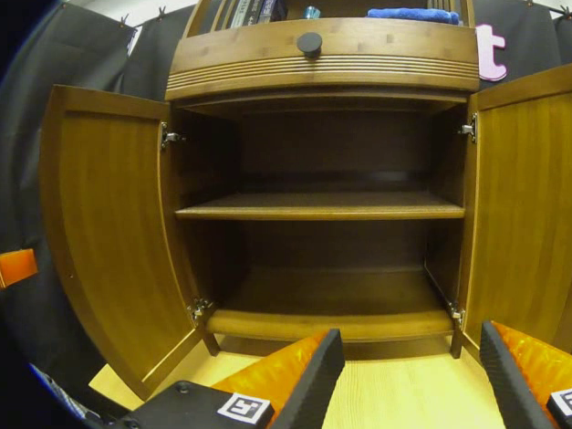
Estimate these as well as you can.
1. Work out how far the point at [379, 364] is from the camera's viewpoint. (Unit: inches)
22 in
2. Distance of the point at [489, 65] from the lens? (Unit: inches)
31 in
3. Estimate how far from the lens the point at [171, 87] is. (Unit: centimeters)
50 cm
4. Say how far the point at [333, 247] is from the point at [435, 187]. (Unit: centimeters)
40 cm
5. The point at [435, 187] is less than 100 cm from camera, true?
Yes
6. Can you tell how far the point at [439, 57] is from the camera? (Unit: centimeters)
38 cm
